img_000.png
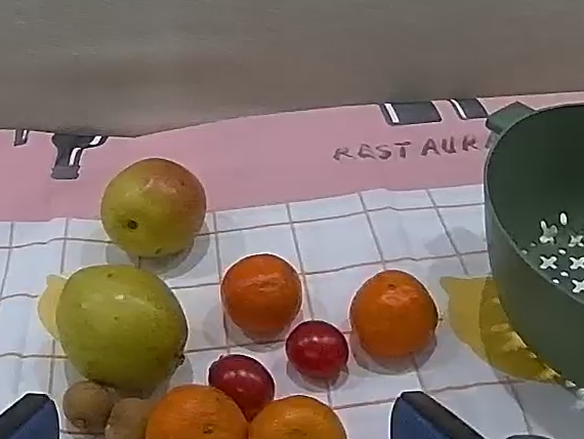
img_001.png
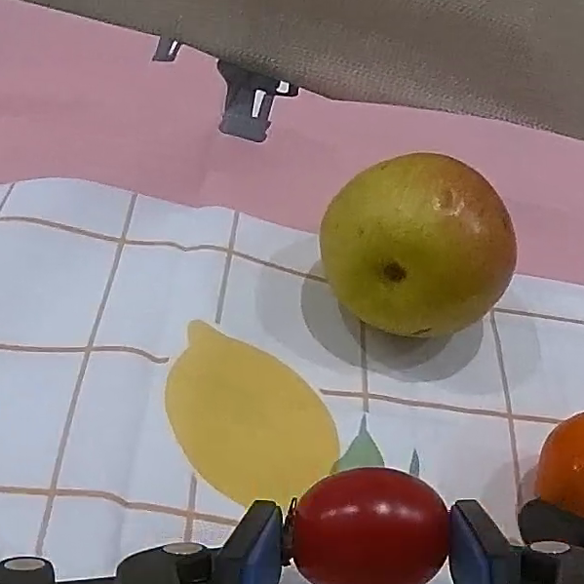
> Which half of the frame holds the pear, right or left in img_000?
Left
